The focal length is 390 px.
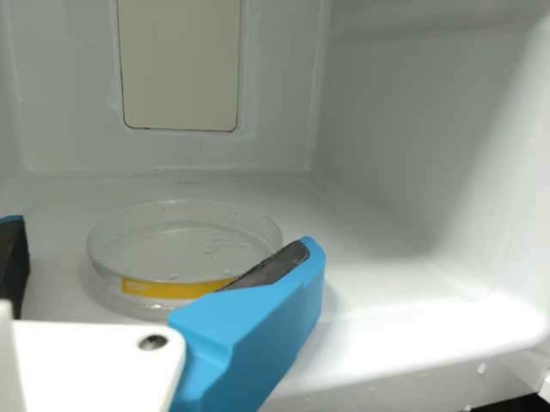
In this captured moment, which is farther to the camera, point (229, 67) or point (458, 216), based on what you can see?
point (229, 67)

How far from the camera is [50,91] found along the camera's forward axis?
0.308 metres

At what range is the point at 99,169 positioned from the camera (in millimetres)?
335

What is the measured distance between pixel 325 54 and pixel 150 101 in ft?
0.503

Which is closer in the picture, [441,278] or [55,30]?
[441,278]

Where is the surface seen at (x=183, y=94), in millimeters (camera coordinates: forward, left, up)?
(327, 77, 93)

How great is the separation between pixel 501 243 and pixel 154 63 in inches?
10.87

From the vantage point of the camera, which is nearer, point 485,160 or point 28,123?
point 485,160

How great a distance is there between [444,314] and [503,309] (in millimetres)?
31

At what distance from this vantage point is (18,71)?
29.9 cm

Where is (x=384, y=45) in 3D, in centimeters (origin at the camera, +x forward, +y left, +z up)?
(26.8, -7.5, 11.0)

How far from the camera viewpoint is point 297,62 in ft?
1.091

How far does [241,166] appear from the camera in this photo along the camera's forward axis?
35.7cm

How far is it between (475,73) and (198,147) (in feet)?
0.740

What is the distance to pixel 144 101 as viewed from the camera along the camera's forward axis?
0.324 metres

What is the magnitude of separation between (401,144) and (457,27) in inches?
2.90

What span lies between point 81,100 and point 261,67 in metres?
0.150

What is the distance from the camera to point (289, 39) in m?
0.324

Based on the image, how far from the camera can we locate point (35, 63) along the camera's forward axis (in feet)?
0.981

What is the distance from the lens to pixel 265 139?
35.4cm

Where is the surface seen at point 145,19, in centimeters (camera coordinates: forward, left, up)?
(30.0, 10.0, 14.4)
